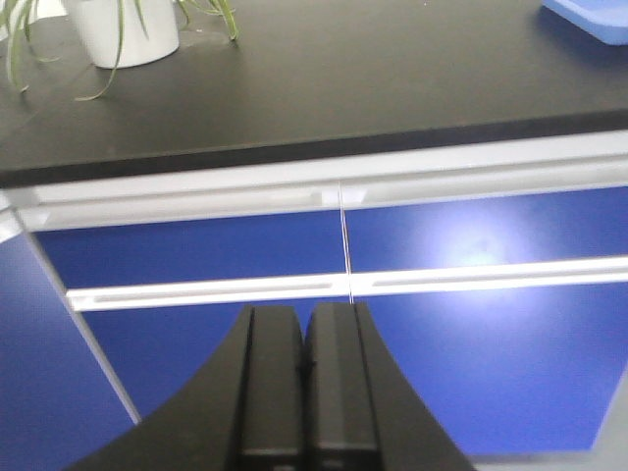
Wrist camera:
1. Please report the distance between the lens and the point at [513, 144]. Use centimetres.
48.3 centimetres
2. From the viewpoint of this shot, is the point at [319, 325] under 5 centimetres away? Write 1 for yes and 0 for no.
0
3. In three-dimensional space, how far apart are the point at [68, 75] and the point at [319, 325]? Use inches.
30.7 inches
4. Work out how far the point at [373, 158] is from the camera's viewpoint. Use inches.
19.9 inches
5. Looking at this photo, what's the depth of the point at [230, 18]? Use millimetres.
799 millimetres
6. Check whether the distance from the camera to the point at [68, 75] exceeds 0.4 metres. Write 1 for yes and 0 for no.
1
